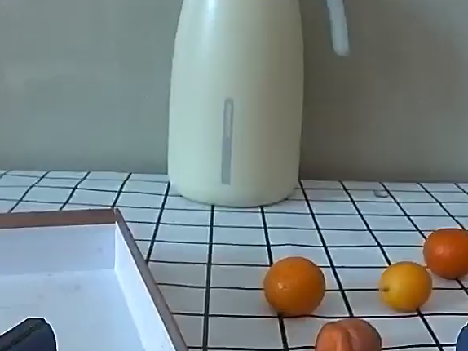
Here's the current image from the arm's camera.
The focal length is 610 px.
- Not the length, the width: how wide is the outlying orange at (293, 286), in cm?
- 4.1 cm
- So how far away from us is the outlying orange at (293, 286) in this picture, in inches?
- 15.1 in
